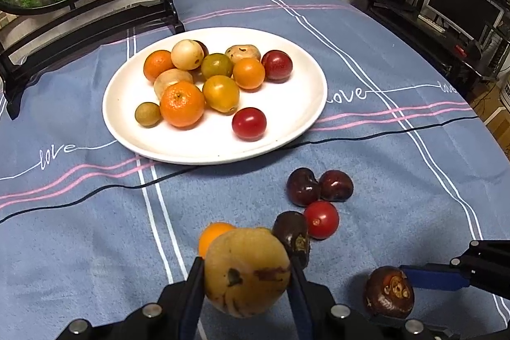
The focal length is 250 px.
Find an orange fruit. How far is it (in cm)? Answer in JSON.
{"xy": [182, 101], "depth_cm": 22.2}
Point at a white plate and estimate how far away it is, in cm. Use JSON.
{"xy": [291, 105], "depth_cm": 26.7}
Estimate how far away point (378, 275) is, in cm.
14.2
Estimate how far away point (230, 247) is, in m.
0.105
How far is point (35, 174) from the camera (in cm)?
22.8
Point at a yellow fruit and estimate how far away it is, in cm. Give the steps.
Position in the image: (246, 263)
Edge pixels: (204, 273), (289, 271)
Size in the image = √((289 − 204)² + (273 − 271)²) = 85 px
Real size ≈ 3.7 cm
Depth = focal length × real size / size in the image = 250 × 3.7 / 85 = 10.9 cm
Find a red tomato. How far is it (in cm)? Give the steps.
Position in the image: (321, 214)
Edge pixels: (318, 201), (327, 238)
Size in the image = √((327 − 318)² + (238 − 201)²) = 38 px
Real size ≈ 3.0 cm
Depth = focal length × real size / size in the image = 250 × 3.0 / 38 = 19.7 cm
